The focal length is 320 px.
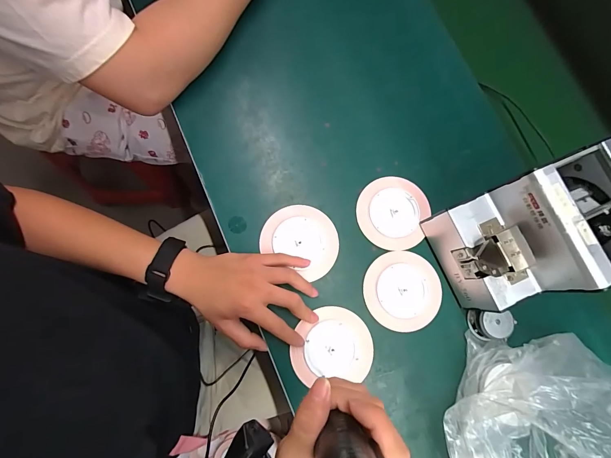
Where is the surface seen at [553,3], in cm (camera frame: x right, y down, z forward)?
(40.8, -37.1, 52.1)

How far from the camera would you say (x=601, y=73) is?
0.582 metres

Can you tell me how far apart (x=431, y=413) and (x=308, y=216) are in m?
0.288

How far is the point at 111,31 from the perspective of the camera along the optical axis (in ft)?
1.159

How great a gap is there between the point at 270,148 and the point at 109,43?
0.707 ft

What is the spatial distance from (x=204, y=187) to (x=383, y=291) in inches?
10.85

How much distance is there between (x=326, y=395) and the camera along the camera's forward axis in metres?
0.222

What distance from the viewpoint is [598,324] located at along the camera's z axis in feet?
1.377

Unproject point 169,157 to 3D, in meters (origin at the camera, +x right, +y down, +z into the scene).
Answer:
(-0.291, -0.154, 0.679)

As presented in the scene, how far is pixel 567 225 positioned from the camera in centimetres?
29.6

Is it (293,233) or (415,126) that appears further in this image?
(415,126)

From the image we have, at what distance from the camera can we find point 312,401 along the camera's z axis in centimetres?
22.0

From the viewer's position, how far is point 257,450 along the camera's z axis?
28.4 centimetres

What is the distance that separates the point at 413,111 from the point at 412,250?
20.7cm

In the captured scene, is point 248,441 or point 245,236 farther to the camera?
point 245,236

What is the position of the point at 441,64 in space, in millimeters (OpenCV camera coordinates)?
(212, -257, 496)

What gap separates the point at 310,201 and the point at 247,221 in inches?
3.49

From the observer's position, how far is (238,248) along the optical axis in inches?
16.27

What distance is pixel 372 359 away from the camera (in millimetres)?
395

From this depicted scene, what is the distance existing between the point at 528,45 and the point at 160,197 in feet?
3.362

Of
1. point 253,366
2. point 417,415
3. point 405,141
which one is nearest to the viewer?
point 417,415

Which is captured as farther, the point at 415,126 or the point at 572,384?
the point at 415,126

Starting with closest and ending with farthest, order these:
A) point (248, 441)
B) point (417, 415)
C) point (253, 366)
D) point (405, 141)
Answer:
point (248, 441)
point (417, 415)
point (405, 141)
point (253, 366)
